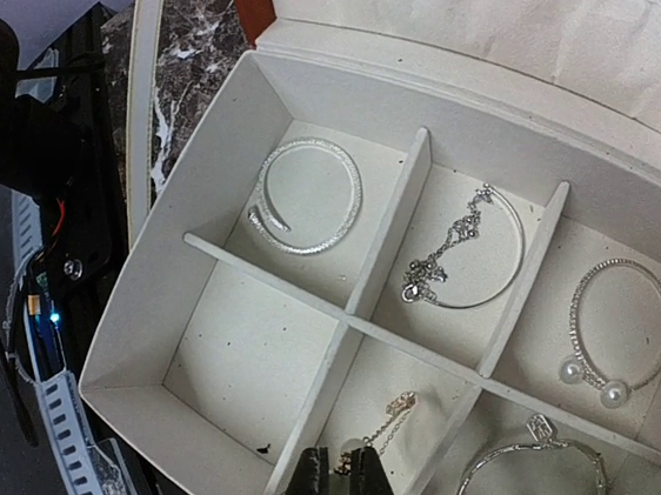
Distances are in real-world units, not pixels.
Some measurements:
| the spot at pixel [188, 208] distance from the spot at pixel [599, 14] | 168 mm |
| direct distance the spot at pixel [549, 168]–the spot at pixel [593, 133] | 24 mm |
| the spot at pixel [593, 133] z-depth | 110 mm |
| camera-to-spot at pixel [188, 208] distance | 165 mm |
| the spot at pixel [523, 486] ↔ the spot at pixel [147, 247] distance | 188 mm |
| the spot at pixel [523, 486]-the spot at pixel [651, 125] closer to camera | the spot at pixel [651, 125] |
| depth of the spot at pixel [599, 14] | 87 mm |
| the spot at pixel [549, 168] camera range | 131 mm |
